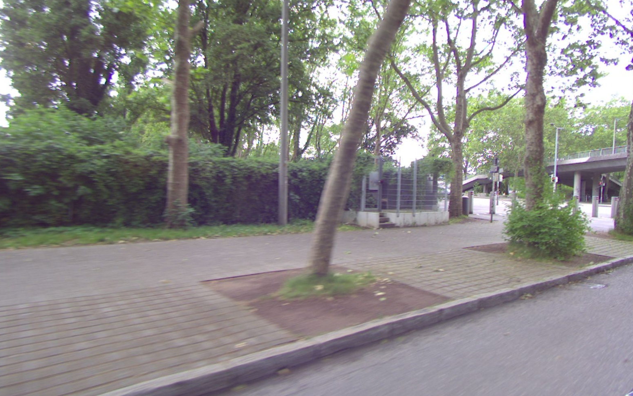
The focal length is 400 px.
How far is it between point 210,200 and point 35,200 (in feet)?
15.3

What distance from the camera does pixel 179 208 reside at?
11.5 metres

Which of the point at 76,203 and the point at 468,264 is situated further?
the point at 76,203

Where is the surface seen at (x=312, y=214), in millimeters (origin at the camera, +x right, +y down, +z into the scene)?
(-166, 599, 15213)

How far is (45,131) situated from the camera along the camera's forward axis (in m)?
11.0

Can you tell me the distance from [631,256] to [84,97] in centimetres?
2195

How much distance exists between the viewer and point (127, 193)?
11583 millimetres

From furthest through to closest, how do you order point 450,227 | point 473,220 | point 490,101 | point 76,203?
point 490,101 → point 473,220 → point 450,227 → point 76,203

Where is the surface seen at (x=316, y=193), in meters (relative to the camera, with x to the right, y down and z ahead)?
(-0.01, -0.16, 15.69)

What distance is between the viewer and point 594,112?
207 feet

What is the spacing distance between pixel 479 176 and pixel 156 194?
6494cm

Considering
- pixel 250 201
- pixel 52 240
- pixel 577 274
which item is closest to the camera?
pixel 577 274

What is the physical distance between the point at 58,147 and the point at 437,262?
9.92 m

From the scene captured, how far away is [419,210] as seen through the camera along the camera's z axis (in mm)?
16258

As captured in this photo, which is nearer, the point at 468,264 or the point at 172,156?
the point at 468,264

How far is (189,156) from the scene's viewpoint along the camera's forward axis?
12761 mm

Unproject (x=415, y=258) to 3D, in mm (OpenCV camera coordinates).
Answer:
(2131, 1260, 8701)

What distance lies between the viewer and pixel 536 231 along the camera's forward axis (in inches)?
399

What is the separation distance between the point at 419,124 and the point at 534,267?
3199cm

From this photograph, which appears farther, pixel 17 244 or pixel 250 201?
pixel 250 201

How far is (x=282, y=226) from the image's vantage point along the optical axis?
1324 cm

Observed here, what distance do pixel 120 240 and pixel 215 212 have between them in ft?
12.6

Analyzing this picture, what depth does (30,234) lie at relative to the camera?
9251 millimetres
